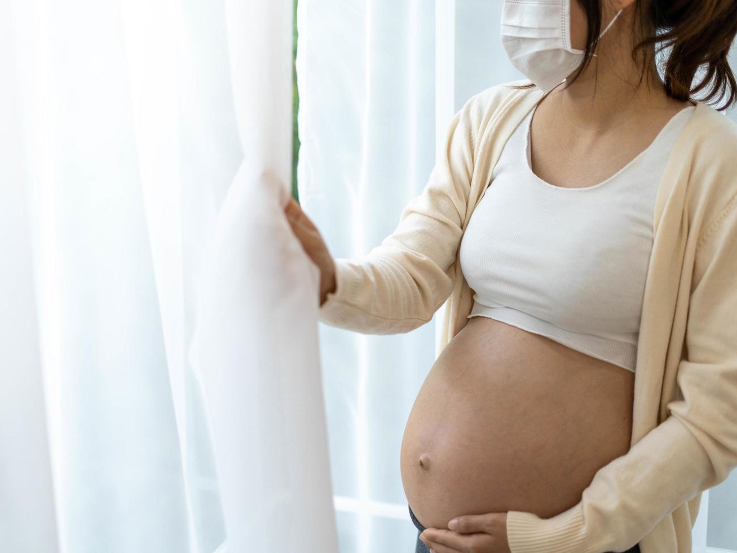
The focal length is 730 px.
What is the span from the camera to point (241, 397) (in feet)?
2.21

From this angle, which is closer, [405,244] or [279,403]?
[279,403]

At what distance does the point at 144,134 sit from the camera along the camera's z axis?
3.40 ft

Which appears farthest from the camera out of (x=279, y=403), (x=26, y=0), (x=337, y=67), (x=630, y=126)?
(x=337, y=67)

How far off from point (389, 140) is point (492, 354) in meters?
0.79

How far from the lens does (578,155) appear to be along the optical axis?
3.27 ft

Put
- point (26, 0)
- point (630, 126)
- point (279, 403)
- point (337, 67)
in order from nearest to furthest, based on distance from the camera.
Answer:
1. point (279, 403)
2. point (26, 0)
3. point (630, 126)
4. point (337, 67)

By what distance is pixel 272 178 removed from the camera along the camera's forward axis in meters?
0.65

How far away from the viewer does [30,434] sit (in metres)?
0.76

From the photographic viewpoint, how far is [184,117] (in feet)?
3.41

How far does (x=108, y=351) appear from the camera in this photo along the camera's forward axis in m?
1.01

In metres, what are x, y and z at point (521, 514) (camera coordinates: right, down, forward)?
(0.19, 0.30, 0.92)

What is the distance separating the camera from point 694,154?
890mm

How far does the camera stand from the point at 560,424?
3.04 feet

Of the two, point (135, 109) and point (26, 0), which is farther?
point (135, 109)

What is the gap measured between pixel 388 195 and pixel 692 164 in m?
0.87

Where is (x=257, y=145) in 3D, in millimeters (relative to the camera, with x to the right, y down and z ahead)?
(-97, -115, 640)

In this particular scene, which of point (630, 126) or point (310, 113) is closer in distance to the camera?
point (630, 126)

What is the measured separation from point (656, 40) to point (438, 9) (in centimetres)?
68

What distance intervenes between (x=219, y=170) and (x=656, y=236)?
57cm

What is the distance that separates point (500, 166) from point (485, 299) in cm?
19

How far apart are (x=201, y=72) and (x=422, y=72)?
2.24ft

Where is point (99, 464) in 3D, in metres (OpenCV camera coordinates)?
(-0.38, 0.26, 1.02)
